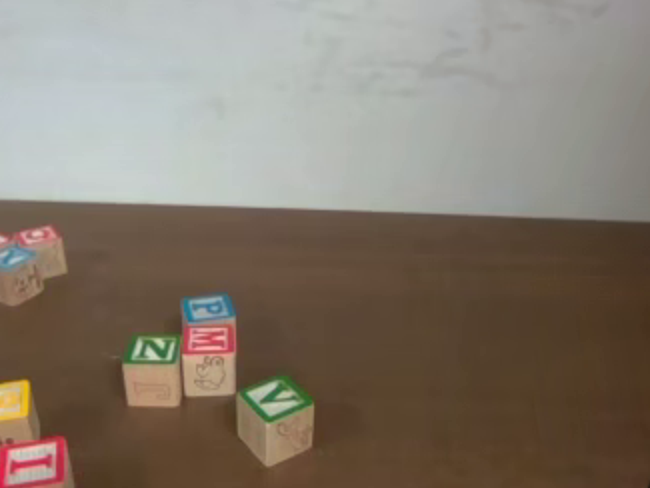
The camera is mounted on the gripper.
Input: Which is at a greater distance from the camera, point (41, 159) or point (429, 447)?
Output: point (41, 159)
Input: Which is at a greater distance from the camera, point (291, 325) or point (427, 45)?
Output: point (427, 45)
Input: how about point (31, 91), is it farther than 70 centimetres from the camera
Output: No.
